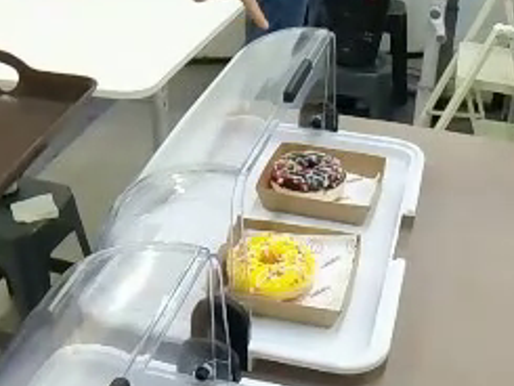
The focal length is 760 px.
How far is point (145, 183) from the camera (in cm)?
63.5
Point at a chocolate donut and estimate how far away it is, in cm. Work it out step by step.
Position in the image: (307, 173)
Edge pixels: (271, 170), (345, 170)
Apparent size = 345 - 271 = 74 px
Actual size ~ 9.4 cm
Depth = focal length * actual size / apparent size = 760 * 9.4 / 74 = 96.5 cm
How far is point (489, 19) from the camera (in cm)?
204.6
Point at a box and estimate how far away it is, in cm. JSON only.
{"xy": [363, 164], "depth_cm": 99.3}
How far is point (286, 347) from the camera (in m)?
0.692
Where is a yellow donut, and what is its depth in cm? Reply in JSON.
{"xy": [269, 263], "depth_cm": 78.2}
